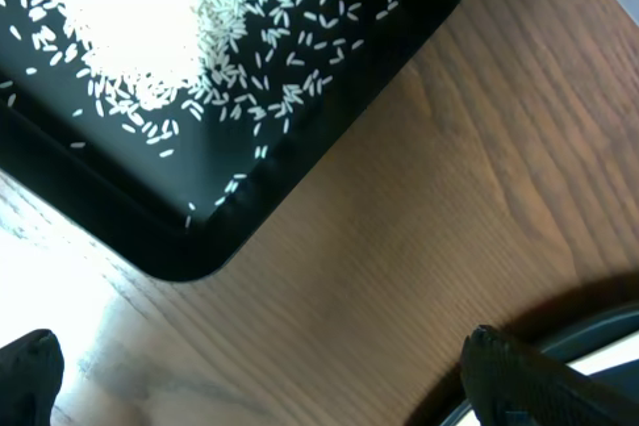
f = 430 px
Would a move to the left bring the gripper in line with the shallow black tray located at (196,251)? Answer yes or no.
Yes.
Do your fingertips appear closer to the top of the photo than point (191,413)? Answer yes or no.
Yes.
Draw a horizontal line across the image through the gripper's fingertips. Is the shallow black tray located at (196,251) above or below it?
Above.
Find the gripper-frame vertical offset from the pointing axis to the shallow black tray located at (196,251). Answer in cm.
down 3.7
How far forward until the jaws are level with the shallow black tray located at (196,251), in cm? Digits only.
9.7
